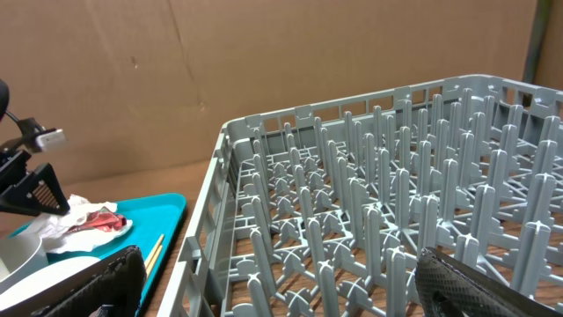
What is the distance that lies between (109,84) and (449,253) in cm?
63.5

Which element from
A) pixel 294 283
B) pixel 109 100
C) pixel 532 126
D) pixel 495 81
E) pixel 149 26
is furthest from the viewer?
pixel 109 100

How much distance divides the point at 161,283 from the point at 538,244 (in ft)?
1.217

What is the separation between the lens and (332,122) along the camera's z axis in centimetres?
51.0

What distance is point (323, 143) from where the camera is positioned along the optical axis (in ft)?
1.512

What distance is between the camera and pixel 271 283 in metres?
0.274

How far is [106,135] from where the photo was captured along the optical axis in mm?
619

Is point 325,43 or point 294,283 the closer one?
point 294,283

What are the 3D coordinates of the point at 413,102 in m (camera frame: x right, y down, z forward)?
(0.245, -0.100, 0.519)

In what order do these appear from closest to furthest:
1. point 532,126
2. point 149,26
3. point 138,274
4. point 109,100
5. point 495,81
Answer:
point 138,274 < point 532,126 < point 495,81 < point 149,26 < point 109,100

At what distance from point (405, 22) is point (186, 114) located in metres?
0.463

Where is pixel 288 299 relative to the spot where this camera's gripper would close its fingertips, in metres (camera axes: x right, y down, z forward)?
(0.010, 0.100, 0.175)

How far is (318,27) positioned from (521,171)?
0.392m

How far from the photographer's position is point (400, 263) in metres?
0.204

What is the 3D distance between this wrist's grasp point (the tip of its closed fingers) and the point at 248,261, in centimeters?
22.4

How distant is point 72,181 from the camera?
0.671 m

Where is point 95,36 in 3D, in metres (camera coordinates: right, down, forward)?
(-0.343, -0.225, 0.528)

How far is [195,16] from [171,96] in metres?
0.162

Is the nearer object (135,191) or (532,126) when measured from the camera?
(532,126)

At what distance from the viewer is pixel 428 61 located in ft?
1.833

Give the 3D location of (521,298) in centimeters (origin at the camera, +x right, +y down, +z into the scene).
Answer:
(5.3, 3.1, 6.2)

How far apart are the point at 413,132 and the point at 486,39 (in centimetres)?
25.0

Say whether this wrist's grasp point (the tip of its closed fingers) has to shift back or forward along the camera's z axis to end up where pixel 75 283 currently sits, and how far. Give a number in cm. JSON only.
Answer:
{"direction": "back", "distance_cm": 2.8}

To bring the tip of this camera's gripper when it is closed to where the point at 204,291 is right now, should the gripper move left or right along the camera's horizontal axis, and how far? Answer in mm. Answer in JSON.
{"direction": "left", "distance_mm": 63}

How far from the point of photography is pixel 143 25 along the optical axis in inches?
20.53

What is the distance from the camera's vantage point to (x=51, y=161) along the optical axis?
647mm

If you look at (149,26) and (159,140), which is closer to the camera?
(149,26)
